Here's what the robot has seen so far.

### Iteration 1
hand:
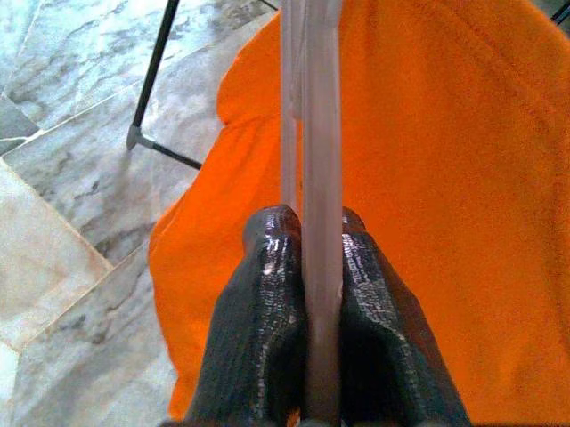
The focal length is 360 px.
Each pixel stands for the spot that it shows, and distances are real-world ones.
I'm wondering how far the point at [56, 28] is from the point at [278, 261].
1.046 metres.

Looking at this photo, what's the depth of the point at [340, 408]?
0.061 metres.

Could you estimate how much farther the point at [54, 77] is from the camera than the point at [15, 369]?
0.187 metres.

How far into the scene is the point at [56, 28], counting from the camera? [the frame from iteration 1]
0.849 metres.


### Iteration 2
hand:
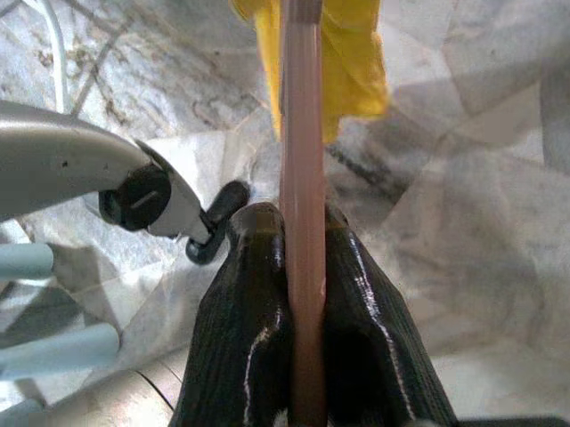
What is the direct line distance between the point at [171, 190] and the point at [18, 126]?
0.208 metres.

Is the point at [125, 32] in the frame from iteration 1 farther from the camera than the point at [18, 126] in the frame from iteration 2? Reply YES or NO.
YES.

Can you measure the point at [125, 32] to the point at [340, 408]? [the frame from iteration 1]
1.068 metres.

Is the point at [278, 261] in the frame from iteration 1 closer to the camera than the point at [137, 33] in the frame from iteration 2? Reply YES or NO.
YES.

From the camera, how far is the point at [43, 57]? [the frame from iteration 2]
0.994 metres.

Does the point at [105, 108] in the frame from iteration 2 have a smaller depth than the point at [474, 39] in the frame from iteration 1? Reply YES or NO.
NO.

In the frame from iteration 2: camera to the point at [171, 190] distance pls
0.446 metres.

